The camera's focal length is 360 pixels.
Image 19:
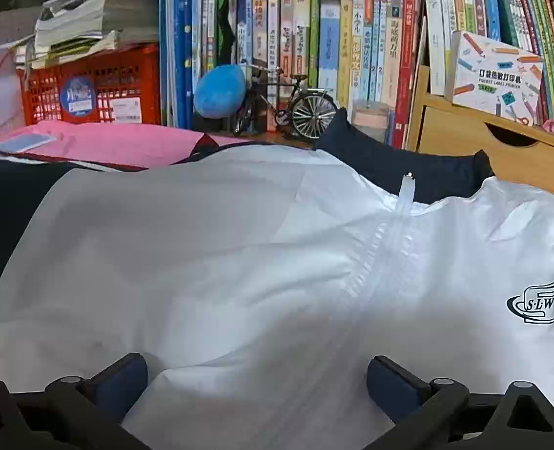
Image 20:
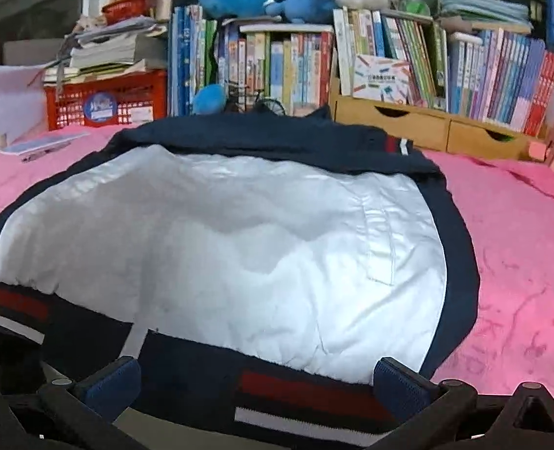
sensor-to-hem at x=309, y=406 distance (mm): 185
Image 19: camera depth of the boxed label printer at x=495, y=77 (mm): 352
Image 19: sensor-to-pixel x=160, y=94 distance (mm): 507
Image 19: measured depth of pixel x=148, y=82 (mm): 493
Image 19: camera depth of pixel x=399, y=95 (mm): 419
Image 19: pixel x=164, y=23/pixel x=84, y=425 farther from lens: pixel x=164, y=23
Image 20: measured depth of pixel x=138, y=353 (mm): 204
